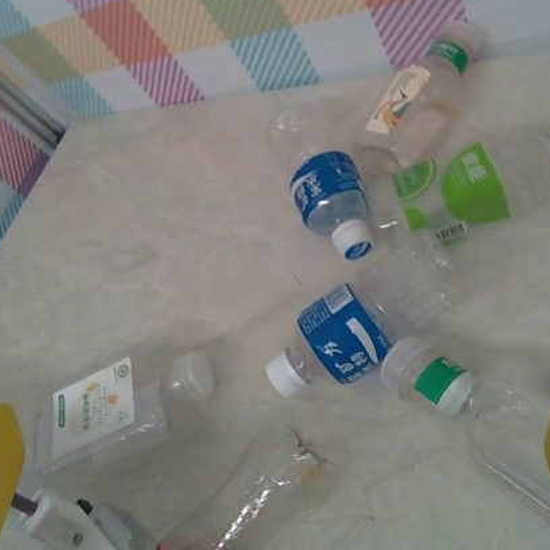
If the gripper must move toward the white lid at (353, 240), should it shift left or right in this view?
Right
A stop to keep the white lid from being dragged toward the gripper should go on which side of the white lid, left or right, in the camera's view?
Left
